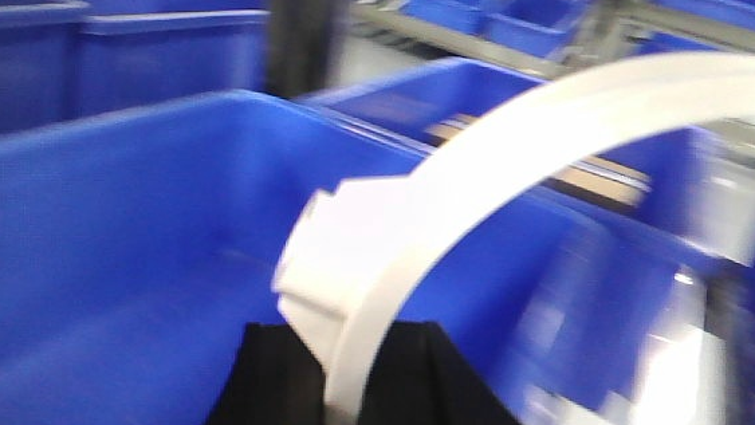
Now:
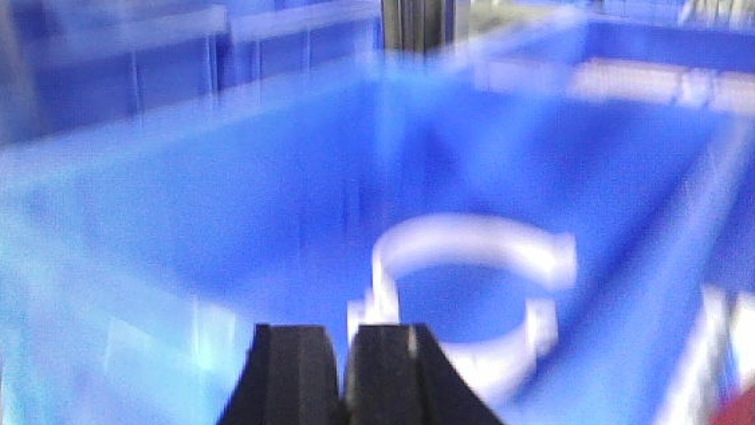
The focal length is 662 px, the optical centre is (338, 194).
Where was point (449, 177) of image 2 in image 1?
hidden
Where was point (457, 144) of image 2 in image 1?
hidden
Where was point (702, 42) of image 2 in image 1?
hidden
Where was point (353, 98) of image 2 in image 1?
[214, 125]
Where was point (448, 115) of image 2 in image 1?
[313, 160]
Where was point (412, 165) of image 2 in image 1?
[269, 202]
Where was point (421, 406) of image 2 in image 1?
on the gripper
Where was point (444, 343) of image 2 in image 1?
out of view
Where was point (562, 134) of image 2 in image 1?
hidden
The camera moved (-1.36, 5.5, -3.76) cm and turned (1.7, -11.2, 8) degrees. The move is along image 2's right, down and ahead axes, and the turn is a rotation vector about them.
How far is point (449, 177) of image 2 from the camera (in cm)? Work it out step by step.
Match in image 1: hidden, so can't triangulate
Depth by eye ≈ 62.7 cm
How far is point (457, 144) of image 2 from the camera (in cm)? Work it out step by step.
Match in image 1: hidden, so can't triangulate
Depth by eye ≈ 61.0 cm
